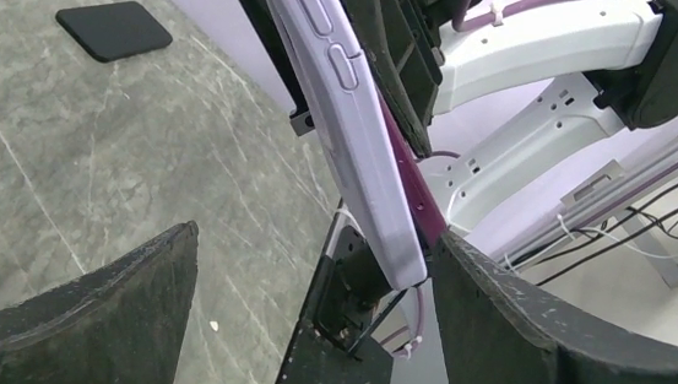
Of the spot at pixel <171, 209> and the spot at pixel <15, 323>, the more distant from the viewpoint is the spot at pixel <171, 209>.
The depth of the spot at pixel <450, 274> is 0.13 m.
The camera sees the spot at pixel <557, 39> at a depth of 0.38 m.
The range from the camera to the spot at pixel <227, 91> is 0.72 m.
